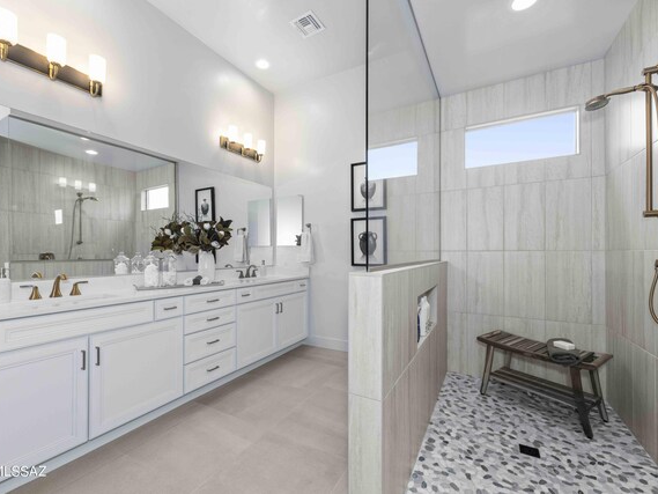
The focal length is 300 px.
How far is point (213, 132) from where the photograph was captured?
10.1 feet

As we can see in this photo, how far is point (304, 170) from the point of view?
3.73 m

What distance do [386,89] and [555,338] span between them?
7.61ft

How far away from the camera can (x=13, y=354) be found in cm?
134

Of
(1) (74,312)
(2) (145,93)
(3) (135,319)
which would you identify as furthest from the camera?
(2) (145,93)

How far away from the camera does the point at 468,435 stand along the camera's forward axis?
195 cm

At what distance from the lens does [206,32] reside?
9.19 ft

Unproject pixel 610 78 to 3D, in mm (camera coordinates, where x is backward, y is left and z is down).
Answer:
(-2291, -2038, -1229)

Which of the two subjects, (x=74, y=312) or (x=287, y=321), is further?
(x=287, y=321)

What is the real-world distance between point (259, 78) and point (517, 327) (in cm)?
376

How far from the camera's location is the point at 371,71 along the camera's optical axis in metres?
1.39

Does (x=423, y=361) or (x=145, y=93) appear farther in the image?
(x=145, y=93)

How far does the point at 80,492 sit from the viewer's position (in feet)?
4.56

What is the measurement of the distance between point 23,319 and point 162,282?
1.12 metres

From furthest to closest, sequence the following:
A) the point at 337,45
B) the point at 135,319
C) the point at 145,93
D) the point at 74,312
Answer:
the point at 337,45, the point at 145,93, the point at 135,319, the point at 74,312

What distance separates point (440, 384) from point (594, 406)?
0.97m

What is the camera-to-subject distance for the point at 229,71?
10.6ft

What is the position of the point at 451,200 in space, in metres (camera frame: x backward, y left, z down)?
(-2.93, -1.16, -0.44)

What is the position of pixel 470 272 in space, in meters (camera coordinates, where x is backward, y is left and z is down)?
(-2.84, -1.29, 0.24)

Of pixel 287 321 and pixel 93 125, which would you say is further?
pixel 287 321

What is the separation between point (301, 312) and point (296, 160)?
6.21ft

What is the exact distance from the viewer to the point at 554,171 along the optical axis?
2529mm

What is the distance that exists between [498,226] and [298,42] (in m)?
2.58
